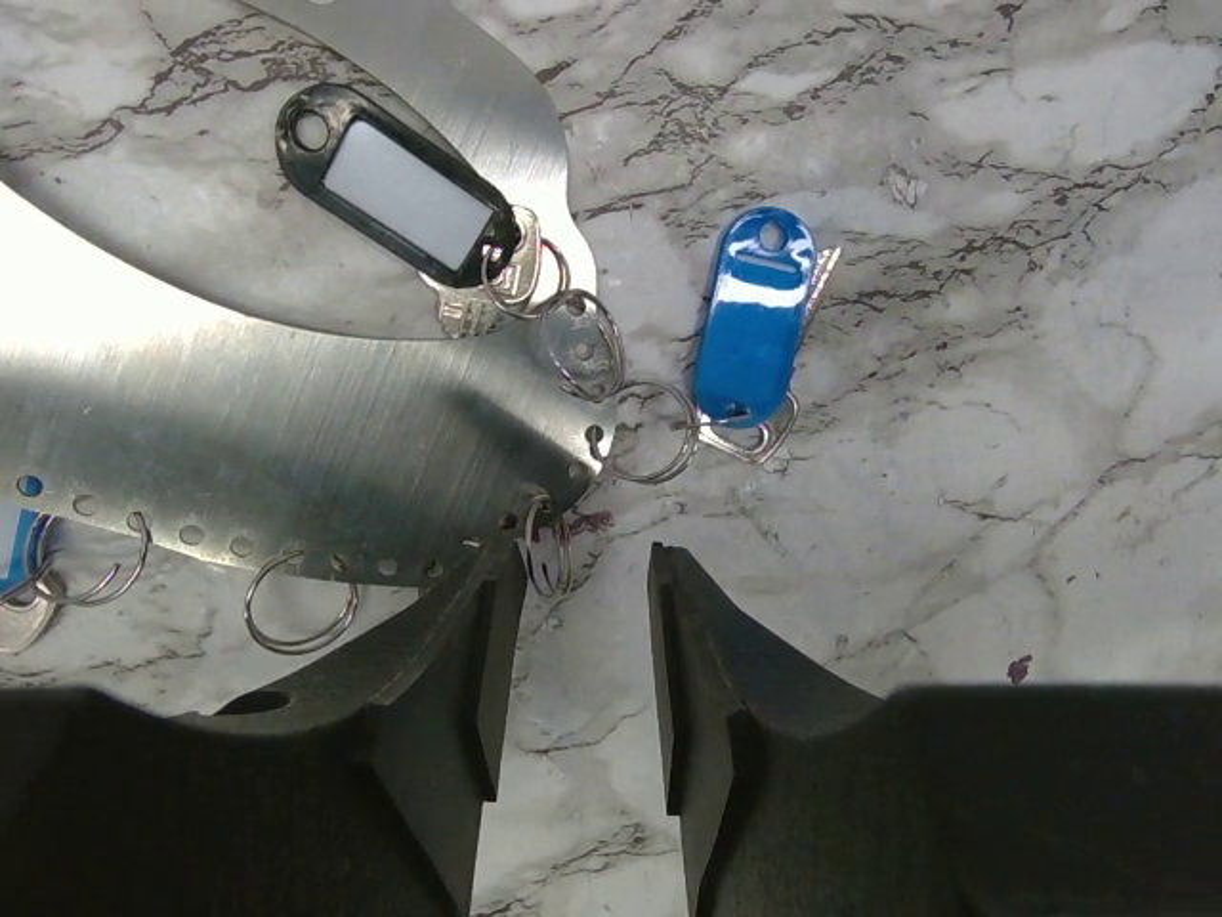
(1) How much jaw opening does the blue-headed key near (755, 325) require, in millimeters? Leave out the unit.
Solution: 23
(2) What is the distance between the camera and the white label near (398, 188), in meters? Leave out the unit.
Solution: 0.145
